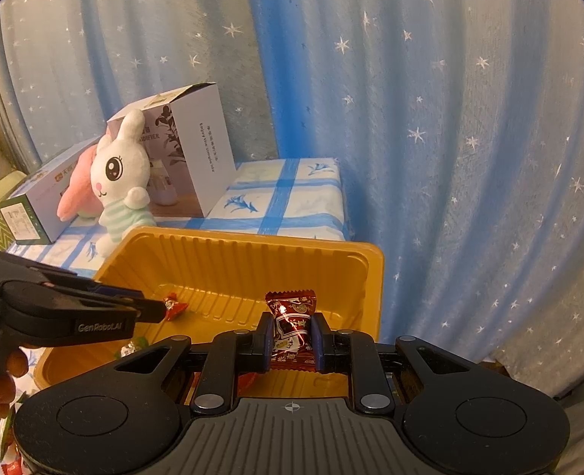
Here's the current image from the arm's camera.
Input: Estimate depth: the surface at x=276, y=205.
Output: About 42.2 cm.
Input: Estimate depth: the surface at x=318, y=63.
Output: About 43.9 cm.
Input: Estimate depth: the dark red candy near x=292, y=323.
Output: About 13.8 cm.
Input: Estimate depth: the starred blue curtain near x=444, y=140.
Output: About 41.2 cm.
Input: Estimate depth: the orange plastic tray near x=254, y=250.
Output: About 25.3 cm.
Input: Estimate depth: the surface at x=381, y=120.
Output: About 43.0 cm.
